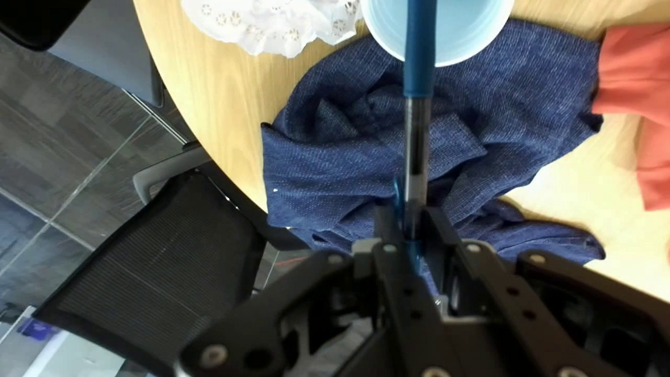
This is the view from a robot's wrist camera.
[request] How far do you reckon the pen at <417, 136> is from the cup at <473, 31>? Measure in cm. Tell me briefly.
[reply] Looks like 16.3 cm.
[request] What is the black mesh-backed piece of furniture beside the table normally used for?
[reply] Sitting on
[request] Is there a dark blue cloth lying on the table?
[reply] Yes, a crumpled dark blue cloth is lying on the table.
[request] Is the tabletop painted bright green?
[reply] No, it isn't
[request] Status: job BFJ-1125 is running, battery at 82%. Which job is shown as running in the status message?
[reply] The job running is BFJ-1125.
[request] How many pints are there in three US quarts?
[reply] There are six US pints in three US quarts.
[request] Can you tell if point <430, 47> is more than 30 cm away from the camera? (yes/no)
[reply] no
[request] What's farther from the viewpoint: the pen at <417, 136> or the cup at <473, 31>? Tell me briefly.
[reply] Farther: the cup
